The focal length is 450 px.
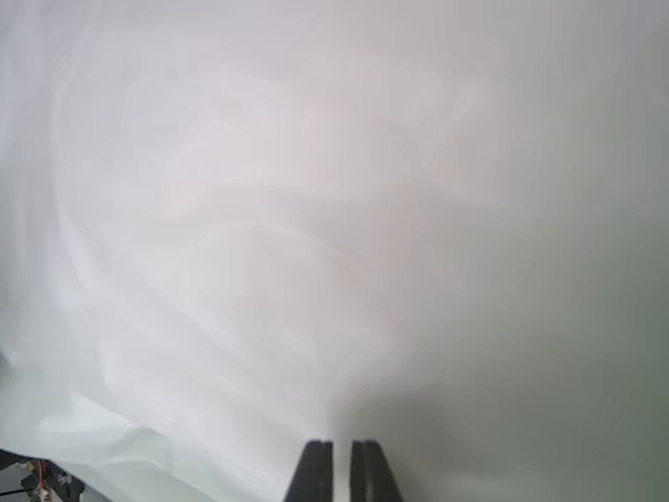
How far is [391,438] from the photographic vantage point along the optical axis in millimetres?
84

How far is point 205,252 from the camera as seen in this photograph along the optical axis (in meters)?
0.10

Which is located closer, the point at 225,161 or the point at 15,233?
the point at 225,161

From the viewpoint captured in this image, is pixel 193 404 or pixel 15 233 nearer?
pixel 193 404

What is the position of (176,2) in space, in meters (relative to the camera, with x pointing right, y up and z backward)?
(-0.031, 0.045, -0.085)

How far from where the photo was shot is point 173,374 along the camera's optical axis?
0.12 meters

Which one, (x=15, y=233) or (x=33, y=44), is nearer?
(x=33, y=44)

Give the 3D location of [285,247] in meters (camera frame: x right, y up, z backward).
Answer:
(-0.010, 0.001, -0.089)

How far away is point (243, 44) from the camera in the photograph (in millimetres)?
79

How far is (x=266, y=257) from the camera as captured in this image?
0.09m

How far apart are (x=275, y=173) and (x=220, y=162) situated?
13mm

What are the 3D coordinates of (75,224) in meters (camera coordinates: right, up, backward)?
(-0.069, 0.007, -0.121)

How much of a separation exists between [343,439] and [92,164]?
0.08 m

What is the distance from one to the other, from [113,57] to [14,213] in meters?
0.07

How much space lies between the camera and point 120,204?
0.356 feet

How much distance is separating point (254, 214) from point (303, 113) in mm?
22

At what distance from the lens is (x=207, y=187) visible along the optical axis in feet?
0.30

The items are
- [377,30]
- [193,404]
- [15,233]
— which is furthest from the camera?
[15,233]

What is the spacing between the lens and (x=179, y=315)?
0.11 metres

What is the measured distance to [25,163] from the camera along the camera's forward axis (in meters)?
0.13

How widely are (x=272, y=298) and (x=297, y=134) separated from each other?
0.106ft

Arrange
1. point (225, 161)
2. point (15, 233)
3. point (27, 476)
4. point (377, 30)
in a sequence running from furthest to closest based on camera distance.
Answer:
1. point (27, 476)
2. point (15, 233)
3. point (225, 161)
4. point (377, 30)

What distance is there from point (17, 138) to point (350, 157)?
0.355ft
